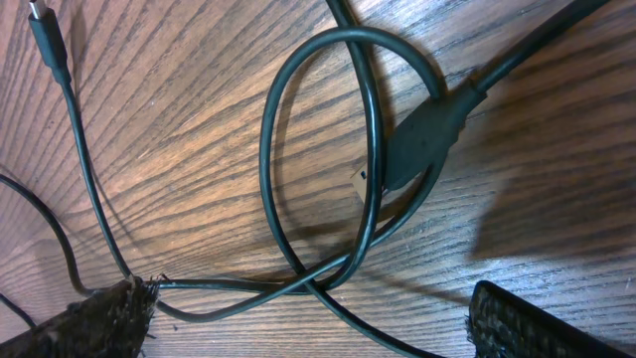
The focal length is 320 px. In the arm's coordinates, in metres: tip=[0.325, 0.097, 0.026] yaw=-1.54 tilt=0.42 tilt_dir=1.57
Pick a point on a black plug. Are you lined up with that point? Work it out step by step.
Black plug: pixel (43, 20)
Spot straight below the gripper: (353, 232)
Gap right in the picture ≈ -0.137 m
Gap up in the picture ≈ 0.076 m
Picture right, in the arm's axes = (cos(yaw), sin(yaw)) = (cos(-1.54), sin(-1.54)) = (0.031, -1.000)
Picture up, in the arm's axes = (-sin(yaw), cos(yaw)) = (1.000, 0.031)
Move = gap right × picture right + gap up × picture up = -0.137 × (0.031, -1.000) + 0.076 × (1.000, 0.031) = (0.072, 0.139) m
New position = tip + move = (0.325, 0.097) + (0.072, 0.139) = (0.397, 0.236) m
Distance to move = √(0.072² + 0.139²) = 0.157 m
Lined up (within 0.02 m)? 0.157 ≥ 0.02, so no
